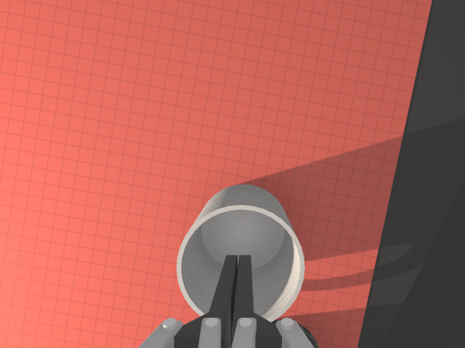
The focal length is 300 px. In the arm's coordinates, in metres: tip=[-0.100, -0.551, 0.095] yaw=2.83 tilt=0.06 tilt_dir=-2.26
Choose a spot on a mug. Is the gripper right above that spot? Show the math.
Mug: at (242, 239)
Spot straight below the gripper: (242, 222)
Offset right in the picture ≈ 0.000 m
Offset up in the picture ≈ -0.016 m
Picture right, in the arm's axes = (cos(yaw), sin(yaw)) = (cos(2.83), sin(2.83)) = (-0.952, 0.307)
Picture up, in the arm's axes = (-sin(yaw), cos(yaw)) = (-0.307, -0.952)
Move = offset right × picture right + offset up × picture up = 0.000 × (-0.952, 0.307) + (-0.016) × (-0.307, -0.952) = (0.005, 0.015) m
Goal = tip + move = (-0.100, -0.551) + (0.005, 0.015) = (-0.095, -0.536) m
Length of the move = √(0.005² + 0.015²) = 0.016 m
Lined up (within 0.02 m)? 0.016 < 0.02, so yes
